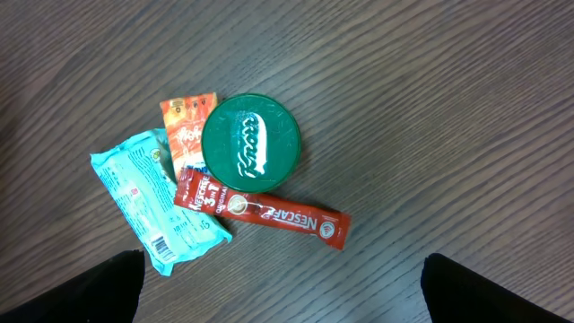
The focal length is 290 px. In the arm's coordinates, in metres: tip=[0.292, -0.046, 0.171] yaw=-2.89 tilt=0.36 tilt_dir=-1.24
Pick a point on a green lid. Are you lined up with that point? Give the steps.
Green lid: at (249, 137)
Where the gripper would land: (290, 184)
Gap right in the picture ≈ -0.026 m
Gap up in the picture ≈ 0.043 m
Picture right, in the arm's axes = (cos(yaw), sin(yaw)) = (cos(-2.89), sin(-2.89)) = (-0.969, -0.249)
Picture up, in the arm's axes = (-sin(yaw), cos(yaw)) = (0.249, -0.969)
Move = gap right × picture right + gap up × picture up = -0.026 × (-0.969, -0.249) + 0.043 × (0.249, -0.969) = (0.036, -0.035) m
Target = tip + move = (0.292, -0.046) + (0.036, -0.035) = (0.328, -0.081) m
Distance to move = √(0.036² + (-0.035)²) = 0.050 m
Lined up (within 0.02 m)? 0.050 ≥ 0.02, so no
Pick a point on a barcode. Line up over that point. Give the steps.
Barcode: at (164, 252)
Where the gripper would land: (290, 184)
Gap right in the picture ≈ -0.114 m
Gap up in the picture ≈ -0.062 m
Picture right, in the arm's axes = (cos(yaw), sin(yaw)) = (cos(-2.89), sin(-2.89)) = (-0.969, -0.249)
Picture up, in the arm's axes = (-sin(yaw), cos(yaw)) = (0.249, -0.969)
Move = gap right × picture right + gap up × picture up = -0.114 × (-0.969, -0.249) + (-0.062) × (0.249, -0.969) = (0.095, 0.088) m
Target = tip + move = (0.292, -0.046) + (0.095, 0.088) = (0.387, 0.042) m
Distance to move = √(0.095² + 0.088²) = 0.129 m
Lined up to begin with (within 0.02 m)? 0.129 ≥ 0.02, so no
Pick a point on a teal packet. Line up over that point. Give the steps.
Teal packet: at (178, 232)
Where the gripper would land: (290, 184)
Gap right in the picture ≈ -0.100 m
Gap up in the picture ≈ -0.043 m
Picture right, in the arm's axes = (cos(yaw), sin(yaw)) = (cos(-2.89), sin(-2.89)) = (-0.969, -0.249)
Picture up, in the arm's axes = (-sin(yaw), cos(yaw)) = (0.249, -0.969)
Move = gap right × picture right + gap up × picture up = -0.100 × (-0.969, -0.249) + (-0.043) × (0.249, -0.969) = (0.086, 0.067) m
Target = tip + move = (0.292, -0.046) + (0.086, 0.067) = (0.378, 0.021) m
Distance to move = √(0.086² + 0.067²) = 0.109 m
Lined up to begin with (within 0.02 m)? 0.109 ≥ 0.02, so no
